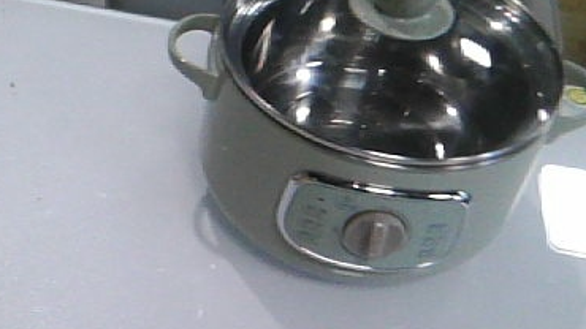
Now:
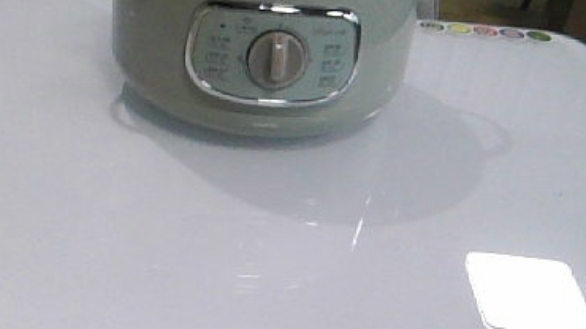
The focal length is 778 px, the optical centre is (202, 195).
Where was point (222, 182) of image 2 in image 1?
out of view
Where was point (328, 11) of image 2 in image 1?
[436, 194]
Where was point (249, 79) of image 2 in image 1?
[343, 248]
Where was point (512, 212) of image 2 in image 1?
out of view
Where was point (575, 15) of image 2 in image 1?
out of view
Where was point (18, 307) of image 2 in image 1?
out of view
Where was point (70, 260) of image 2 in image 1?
out of view
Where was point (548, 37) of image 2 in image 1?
out of view
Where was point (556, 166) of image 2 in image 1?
out of view
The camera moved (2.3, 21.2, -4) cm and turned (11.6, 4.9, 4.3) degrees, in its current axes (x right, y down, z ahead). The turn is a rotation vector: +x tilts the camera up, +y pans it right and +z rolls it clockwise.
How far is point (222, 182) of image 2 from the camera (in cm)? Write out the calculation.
In image 1: out of view, so can't triangulate
Depth ≈ 55.7 cm
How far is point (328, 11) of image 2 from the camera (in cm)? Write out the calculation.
In image 1: (436, 194)
Lens distortion: small
With the camera's turn undone = (436, 194) rotated by (-11.6, -4.9, -4.3) degrees = (374, 337)
Disparity in y = 337 - 11 = 326 px
Pixels from centre = 337 - 195 = 142 px
Depth = (focal length · move down - pixels from centre · move ahead) / disparity = (778 · 21.2 - 142 · (-4)) / 326 = (16493.6 - (-568)) / 326 = 17061.6 / 326 = 52.3 cm
